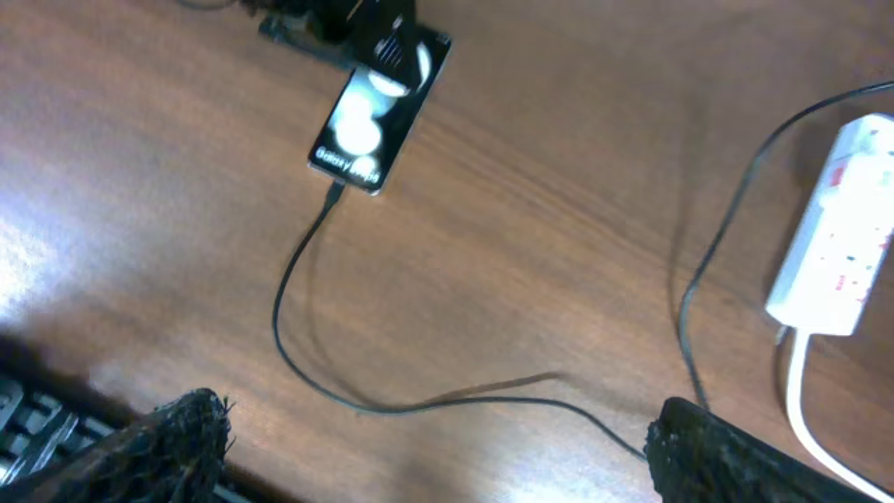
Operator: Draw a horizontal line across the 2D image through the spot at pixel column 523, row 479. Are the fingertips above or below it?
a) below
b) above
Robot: b
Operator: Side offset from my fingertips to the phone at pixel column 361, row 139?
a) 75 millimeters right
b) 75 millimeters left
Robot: b
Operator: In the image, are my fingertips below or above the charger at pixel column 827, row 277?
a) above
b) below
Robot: b
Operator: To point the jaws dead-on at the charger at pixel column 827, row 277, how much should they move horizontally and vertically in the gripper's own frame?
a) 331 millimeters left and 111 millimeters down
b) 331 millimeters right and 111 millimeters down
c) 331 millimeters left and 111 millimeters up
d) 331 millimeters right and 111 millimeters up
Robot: b
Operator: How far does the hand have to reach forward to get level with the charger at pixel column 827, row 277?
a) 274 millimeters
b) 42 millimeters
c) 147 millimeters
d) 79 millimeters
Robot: a
